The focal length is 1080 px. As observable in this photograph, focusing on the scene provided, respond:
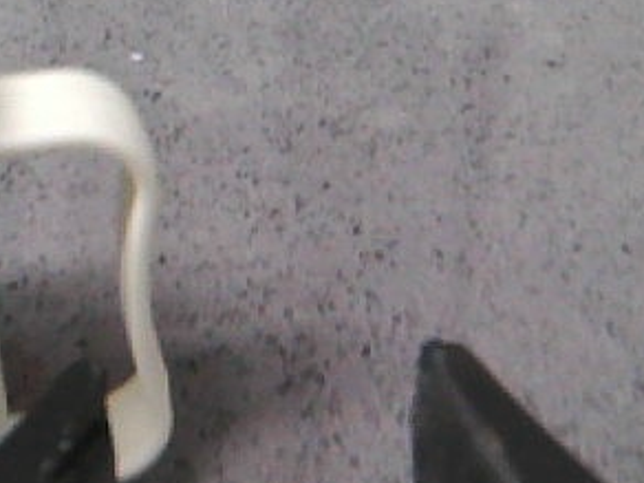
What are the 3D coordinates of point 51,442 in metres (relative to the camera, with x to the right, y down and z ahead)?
(-0.023, 0.017, 0.093)

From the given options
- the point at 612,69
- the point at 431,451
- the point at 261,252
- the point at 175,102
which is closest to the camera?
the point at 431,451

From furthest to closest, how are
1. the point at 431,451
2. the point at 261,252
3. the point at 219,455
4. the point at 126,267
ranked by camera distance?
the point at 261,252 > the point at 219,455 > the point at 126,267 > the point at 431,451

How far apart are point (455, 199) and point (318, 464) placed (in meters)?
0.091

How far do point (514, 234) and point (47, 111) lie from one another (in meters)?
0.146

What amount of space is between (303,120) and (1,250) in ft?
0.302

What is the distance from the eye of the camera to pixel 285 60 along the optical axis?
0.327m

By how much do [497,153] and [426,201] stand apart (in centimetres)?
3.0

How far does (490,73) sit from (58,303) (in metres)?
0.152

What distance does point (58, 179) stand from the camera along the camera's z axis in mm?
276

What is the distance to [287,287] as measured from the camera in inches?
9.75

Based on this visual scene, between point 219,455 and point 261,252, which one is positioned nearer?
point 219,455

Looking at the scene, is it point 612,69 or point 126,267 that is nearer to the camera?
point 126,267

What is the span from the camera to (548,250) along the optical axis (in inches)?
10.30

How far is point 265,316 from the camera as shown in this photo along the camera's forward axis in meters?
0.240

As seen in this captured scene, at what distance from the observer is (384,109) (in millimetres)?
307

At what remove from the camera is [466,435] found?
0.095 meters

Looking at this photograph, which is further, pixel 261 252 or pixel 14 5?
pixel 14 5

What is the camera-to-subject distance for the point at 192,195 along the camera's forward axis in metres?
0.273

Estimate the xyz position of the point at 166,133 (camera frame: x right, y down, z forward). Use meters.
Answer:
(-0.043, -0.029, 0.294)

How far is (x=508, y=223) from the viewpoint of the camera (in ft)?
0.881

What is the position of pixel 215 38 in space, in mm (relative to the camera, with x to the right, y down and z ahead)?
(-34, -64, 336)

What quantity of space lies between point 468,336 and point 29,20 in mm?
186
